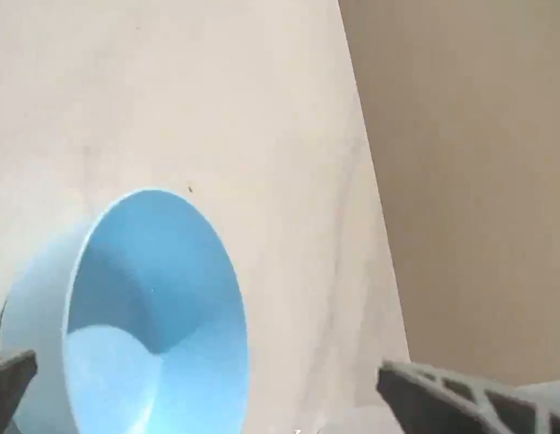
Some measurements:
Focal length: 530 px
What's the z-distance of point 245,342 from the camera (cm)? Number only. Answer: 24.4
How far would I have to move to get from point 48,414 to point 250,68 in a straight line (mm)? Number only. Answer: 348
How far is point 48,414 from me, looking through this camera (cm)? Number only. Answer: 15.0
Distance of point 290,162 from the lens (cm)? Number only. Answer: 49.5
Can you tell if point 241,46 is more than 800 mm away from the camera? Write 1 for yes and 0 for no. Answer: 0
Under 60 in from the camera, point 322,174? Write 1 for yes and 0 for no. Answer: 1
